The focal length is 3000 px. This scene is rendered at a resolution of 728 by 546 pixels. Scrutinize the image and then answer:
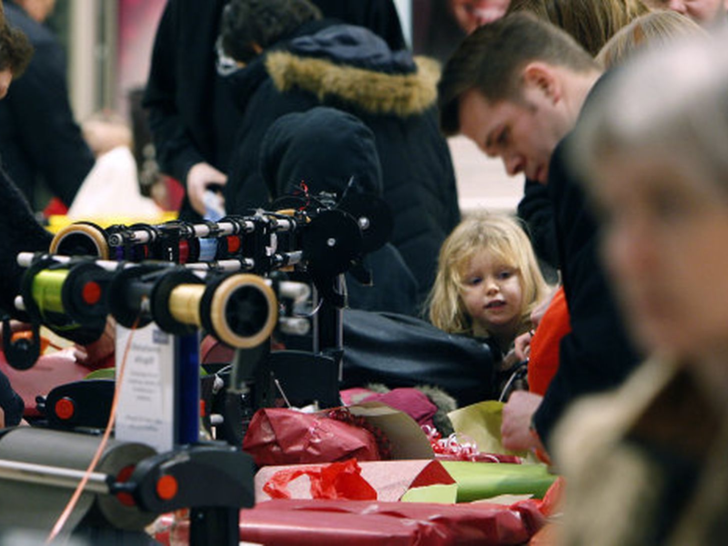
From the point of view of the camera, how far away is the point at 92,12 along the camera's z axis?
69.0 ft

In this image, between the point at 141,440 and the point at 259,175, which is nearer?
the point at 141,440

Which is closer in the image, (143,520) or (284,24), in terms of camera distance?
(143,520)

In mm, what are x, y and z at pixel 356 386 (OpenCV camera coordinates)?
(-18, 272, 7191)

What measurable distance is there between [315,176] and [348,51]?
0.95 metres

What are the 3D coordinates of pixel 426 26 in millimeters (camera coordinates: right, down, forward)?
(284, -1121, 13665)

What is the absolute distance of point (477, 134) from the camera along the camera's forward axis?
15.6 feet

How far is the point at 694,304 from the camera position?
2.19 metres

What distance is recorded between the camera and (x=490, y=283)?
765 centimetres

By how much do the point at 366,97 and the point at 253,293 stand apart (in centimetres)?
517

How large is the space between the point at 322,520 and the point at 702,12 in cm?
301

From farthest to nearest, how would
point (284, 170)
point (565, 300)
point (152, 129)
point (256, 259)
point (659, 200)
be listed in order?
point (152, 129)
point (284, 170)
point (256, 259)
point (565, 300)
point (659, 200)

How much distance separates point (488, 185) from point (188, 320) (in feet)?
35.6

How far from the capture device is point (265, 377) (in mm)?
5828

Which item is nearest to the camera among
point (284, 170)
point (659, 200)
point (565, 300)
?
point (659, 200)

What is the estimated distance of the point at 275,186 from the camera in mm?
8296

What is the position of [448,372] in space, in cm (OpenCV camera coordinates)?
(20, 24, 726)

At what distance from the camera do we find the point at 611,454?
2411 millimetres

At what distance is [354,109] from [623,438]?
6410mm

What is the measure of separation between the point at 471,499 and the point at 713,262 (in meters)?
3.29

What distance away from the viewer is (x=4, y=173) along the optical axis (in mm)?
5724

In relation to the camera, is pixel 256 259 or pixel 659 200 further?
pixel 256 259

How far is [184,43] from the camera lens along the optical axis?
997cm
